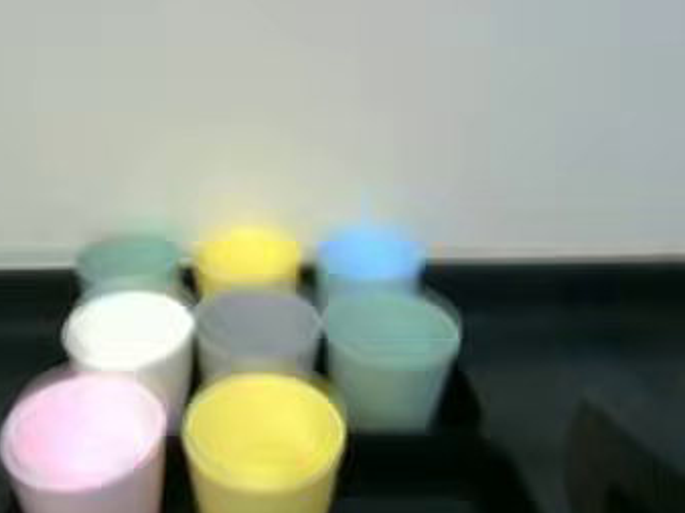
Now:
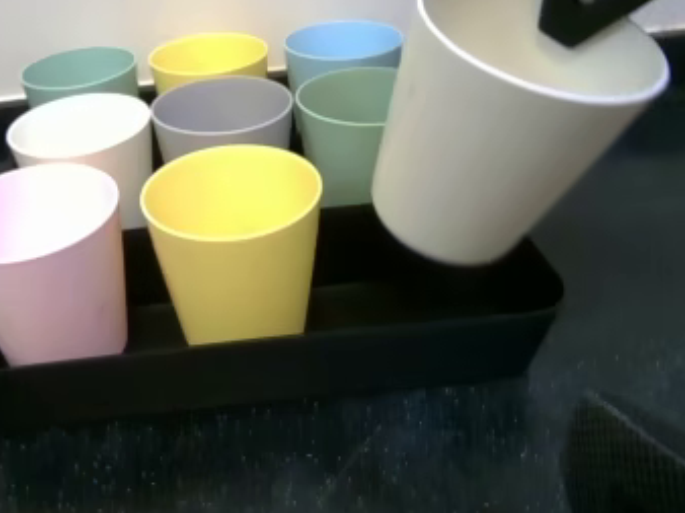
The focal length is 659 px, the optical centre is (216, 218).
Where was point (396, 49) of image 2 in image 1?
[416, 275]
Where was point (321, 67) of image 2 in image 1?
[347, 285]
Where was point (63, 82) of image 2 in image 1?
[113, 272]
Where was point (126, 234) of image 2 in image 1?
[162, 444]
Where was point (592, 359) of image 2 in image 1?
out of view
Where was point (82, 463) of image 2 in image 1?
out of view
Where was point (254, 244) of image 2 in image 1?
[281, 501]
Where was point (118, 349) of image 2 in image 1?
out of view
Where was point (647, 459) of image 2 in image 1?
on the gripper
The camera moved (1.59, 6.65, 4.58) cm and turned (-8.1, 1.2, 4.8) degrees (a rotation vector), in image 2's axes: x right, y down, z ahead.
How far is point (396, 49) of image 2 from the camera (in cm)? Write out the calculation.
In image 1: (416, 275)
Lens distortion: small
Corrected for the turn = (416, 275) rotated by (8.1, -1.2, -4.8) degrees = (401, 165)
Shift in y = 165 - 49 = 116 px
Pixels from centre = 165 - 218 = -53 px
Depth = (focal length * move down - pixels from centre * move ahead) / shift = (659 * 6.65 - (-53) * 4.58) / 116 = (4382.35 - (-242.74)) / 116 = 4625.09 / 116 = 39.9 cm
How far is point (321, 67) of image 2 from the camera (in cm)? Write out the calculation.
In image 1: (347, 285)
Lens distortion: small
Corrected for the turn = (347, 285) rotated by (8.1, -1.2, -4.8) degrees = (334, 181)
Shift in y = 181 - 67 = 114 px
Pixels from centre = 181 - 218 = -37 px
Depth = (focal length * move down - pixels from centre * move ahead) / shift = (659 * 6.65 - (-37) * 4.58) / 114 = (4382.35 - (-169.46)) / 114 = 4551.81 / 114 = 39.9 cm
